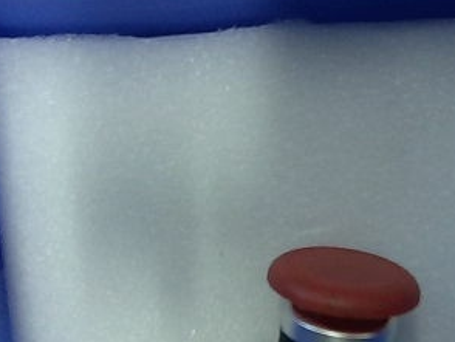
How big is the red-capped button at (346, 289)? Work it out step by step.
True span: about 3.5 cm
Opposite edges: (269, 278), (419, 300)
Span in the image = sqrt((419 - 269)^2 + (300 - 278)^2) = 152 px
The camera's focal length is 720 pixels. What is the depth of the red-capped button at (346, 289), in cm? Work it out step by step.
Distance = focal length * true span / span in the image = 720 * 3.5 / 152 = 16.6 cm
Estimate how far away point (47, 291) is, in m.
0.196
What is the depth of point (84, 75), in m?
0.189
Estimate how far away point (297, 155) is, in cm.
19.0
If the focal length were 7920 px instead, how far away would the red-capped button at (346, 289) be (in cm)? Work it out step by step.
Distance = focal length * true span / span in the image = 7920 * 3.5 / 152 = 182.4 cm
